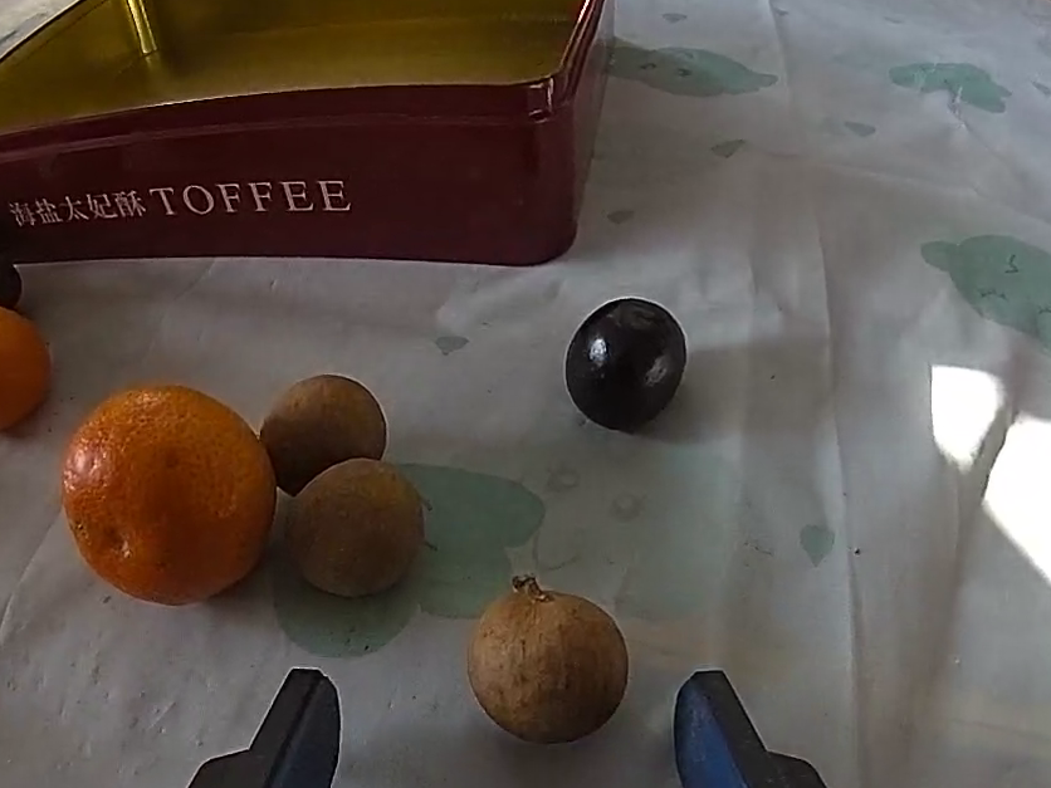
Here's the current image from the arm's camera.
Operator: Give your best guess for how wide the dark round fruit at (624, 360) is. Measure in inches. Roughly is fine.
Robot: 1
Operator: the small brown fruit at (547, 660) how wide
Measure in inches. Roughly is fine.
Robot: 1
